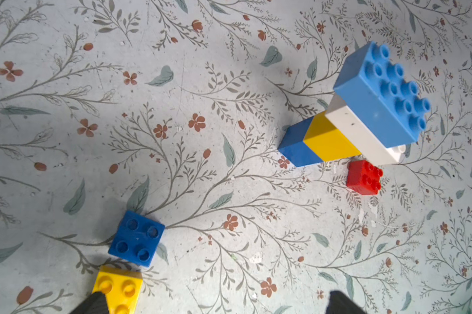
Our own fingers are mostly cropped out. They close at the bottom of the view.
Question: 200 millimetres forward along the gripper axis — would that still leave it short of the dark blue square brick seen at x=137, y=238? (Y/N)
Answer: N.

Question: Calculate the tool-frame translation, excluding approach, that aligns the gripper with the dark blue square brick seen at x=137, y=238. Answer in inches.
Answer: To line the gripper up with the dark blue square brick seen at x=137, y=238 in its own frame, it should move 2.3 inches to the left and 1.2 inches down.

